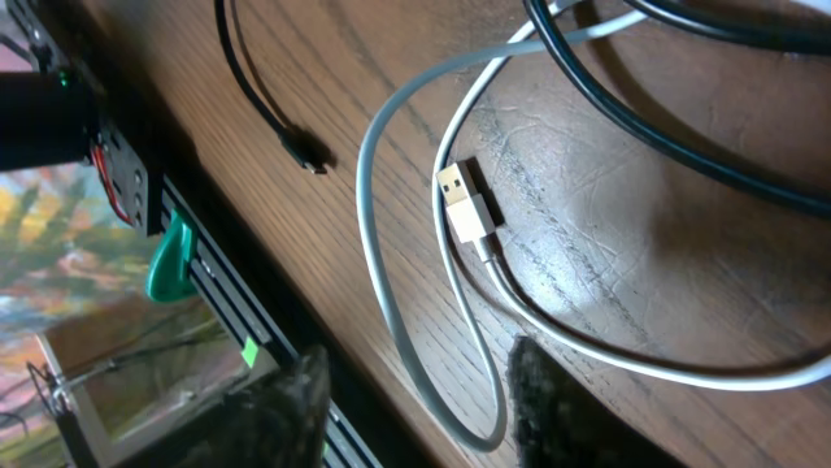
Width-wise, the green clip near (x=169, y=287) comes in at 2.5 centimetres.
